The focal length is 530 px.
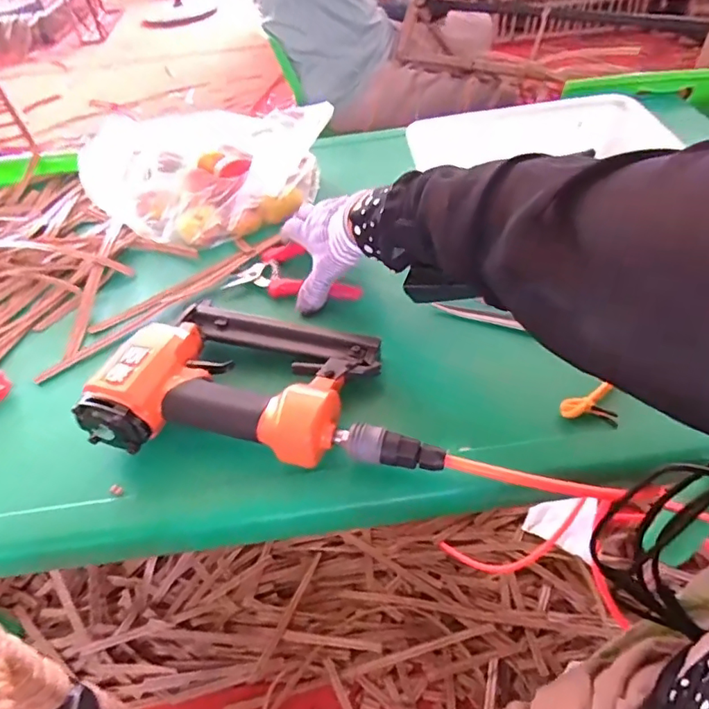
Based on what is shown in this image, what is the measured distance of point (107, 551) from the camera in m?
0.406

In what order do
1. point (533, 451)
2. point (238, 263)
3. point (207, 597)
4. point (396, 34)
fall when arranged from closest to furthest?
point (533, 451) → point (238, 263) → point (207, 597) → point (396, 34)

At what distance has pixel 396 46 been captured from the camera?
123.5 cm

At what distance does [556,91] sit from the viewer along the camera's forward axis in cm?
111.4

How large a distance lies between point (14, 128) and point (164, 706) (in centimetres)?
160.6

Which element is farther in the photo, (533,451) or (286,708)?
(286,708)

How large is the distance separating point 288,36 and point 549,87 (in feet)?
1.905

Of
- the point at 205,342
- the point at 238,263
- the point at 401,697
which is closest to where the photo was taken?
the point at 205,342

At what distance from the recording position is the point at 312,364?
0.459 m

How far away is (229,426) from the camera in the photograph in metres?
0.413

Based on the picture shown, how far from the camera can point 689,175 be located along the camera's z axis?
0.770 feet

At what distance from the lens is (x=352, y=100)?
4.137 feet

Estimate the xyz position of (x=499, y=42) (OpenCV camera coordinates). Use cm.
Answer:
(65.4, -140.2, 235.0)

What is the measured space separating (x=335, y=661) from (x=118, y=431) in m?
0.522

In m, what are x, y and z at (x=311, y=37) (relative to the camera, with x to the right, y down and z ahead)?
(-0.094, -0.703, 1.160)

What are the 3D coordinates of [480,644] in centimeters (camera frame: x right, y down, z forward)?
(17.6, 40.4, 73.9)

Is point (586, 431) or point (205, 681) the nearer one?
point (586, 431)

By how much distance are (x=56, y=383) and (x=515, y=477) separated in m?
0.419

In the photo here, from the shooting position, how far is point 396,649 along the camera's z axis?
75.0cm

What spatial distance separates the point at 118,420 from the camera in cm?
39.9

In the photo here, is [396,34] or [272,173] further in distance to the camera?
[396,34]

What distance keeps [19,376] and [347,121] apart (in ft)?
3.442

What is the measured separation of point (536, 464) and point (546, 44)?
7.163ft
